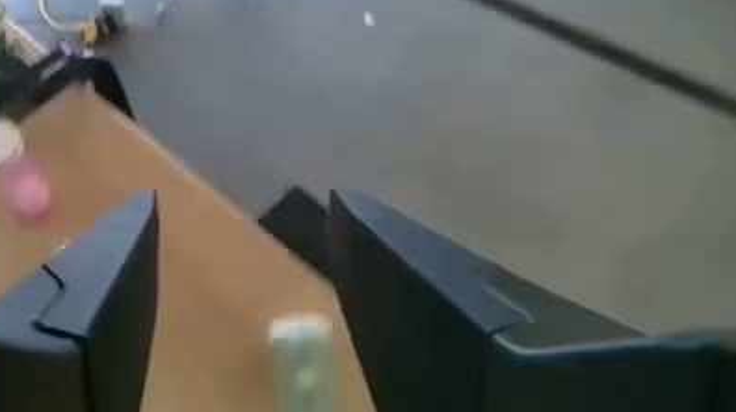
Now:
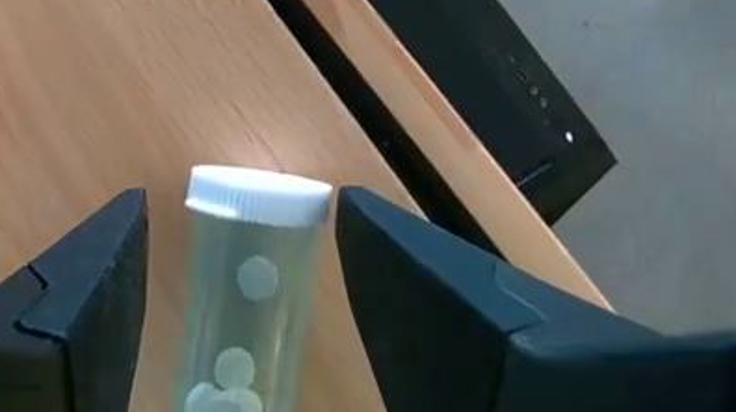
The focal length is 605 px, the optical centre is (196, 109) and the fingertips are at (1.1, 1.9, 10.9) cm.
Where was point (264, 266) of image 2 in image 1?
[306, 371]
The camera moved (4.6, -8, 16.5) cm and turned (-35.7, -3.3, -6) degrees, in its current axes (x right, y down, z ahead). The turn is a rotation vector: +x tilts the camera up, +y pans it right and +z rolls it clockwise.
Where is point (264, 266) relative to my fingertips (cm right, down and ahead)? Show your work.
Match in image 1: (306, 371)
Lens distortion: small
Corrected for the turn = (306, 371) rotated by (35.7, 3.3, 6) degrees = (328, -10)
Disparity in y = -10 - 266 = -276 px
Pixels from centre = -10 - 109 = -119 px
Depth = (focal length * move down - pixels from centre * move ahead) / disparity = (605 * (-8) - (-119) * 16.5) / (-276) = (-4840 - (-1963.5)) / (-276) = -2876.5 / (-276) = 10.4 cm
Right of the camera = (x - centre x) * depth / focal length = (264 - 196) * 10.4 / 605 = 1.2 cm
Down from the camera = (y - centre y) * depth / focal length = (266 - 109) * 10.4 / 605 = 2.7 cm
Offset = (right, down, depth) - fingertips = (1.2, 2.7, 10.4) - (1.1, 1.9, 10.9) = (0.1, 0.8, -0.5) cm
Between the fingers? yes
